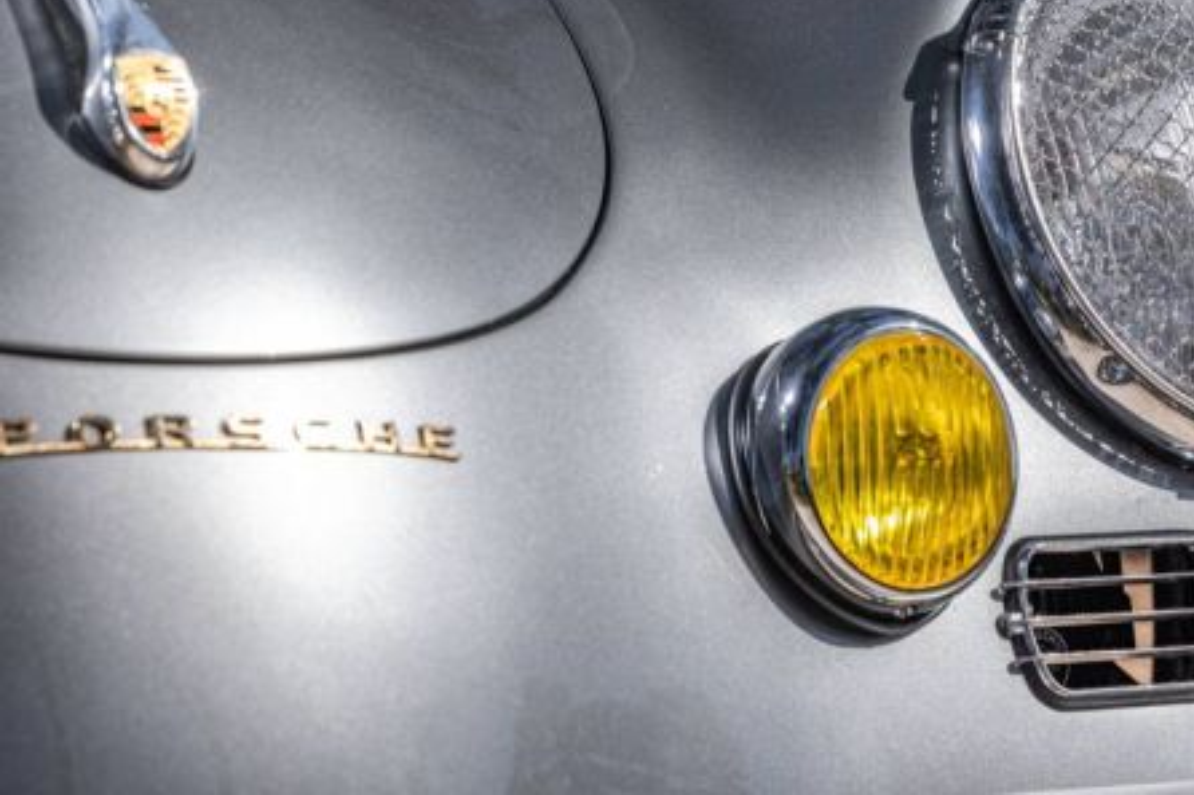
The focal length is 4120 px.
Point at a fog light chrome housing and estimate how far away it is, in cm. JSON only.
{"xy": [874, 464], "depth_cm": 144.7}
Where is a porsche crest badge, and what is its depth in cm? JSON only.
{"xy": [156, 100], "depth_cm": 137.6}
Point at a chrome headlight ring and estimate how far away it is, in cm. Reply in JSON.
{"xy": [1181, 191], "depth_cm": 153.9}
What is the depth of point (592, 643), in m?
1.396
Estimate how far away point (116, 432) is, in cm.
133.4
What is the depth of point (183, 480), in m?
1.339
